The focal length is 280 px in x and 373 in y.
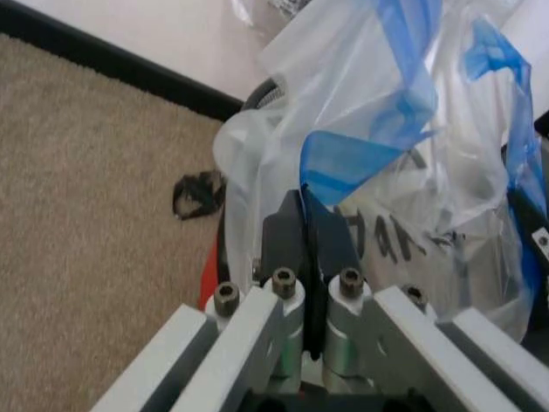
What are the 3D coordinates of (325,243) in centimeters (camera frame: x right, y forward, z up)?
(1.8, 10.3, -1.0)

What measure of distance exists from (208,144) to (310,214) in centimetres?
42.5

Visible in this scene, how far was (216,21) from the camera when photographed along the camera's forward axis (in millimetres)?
422

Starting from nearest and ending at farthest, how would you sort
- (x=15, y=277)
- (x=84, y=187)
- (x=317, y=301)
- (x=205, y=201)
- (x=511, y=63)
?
(x=317, y=301)
(x=511, y=63)
(x=15, y=277)
(x=84, y=187)
(x=205, y=201)

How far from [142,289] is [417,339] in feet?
1.25

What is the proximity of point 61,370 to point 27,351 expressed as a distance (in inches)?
1.47

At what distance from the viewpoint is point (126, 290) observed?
36.8 cm

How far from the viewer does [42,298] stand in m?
0.33

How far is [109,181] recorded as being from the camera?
0.41 m

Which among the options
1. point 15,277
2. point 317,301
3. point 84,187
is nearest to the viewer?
point 317,301

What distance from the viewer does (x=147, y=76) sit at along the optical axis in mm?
475

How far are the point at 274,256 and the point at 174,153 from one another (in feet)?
1.38

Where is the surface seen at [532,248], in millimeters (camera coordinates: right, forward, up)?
(221, 240, -27)

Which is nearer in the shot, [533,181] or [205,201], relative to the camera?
[533,181]

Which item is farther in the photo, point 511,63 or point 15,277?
point 15,277

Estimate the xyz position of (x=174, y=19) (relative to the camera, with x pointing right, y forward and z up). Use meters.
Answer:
(-0.148, 0.419, 0.208)

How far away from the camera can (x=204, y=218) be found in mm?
458

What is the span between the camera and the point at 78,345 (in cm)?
32.4

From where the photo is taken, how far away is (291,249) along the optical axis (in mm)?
104

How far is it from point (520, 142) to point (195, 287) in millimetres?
391

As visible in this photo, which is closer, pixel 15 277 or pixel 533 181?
pixel 533 181

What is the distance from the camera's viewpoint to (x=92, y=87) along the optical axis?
453 millimetres

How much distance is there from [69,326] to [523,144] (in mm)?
486
